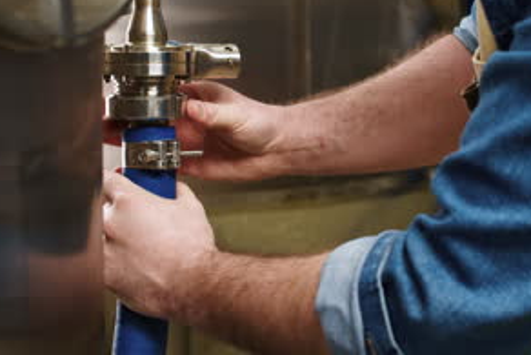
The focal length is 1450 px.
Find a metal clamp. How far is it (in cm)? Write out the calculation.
Position in the image: (151, 155)
Opposite edges: (122, 153), (179, 155)
Apparent span = sqrt((179 - 122)^2 + (155 - 153)^2) = 57 px
Real span ≈ 4.0 cm
Depth = focal length * real span / apparent span = 1450 * 4.0 / 57 = 101.8 cm
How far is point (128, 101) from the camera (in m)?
1.023
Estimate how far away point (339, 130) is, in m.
1.350
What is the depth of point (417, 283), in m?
0.953
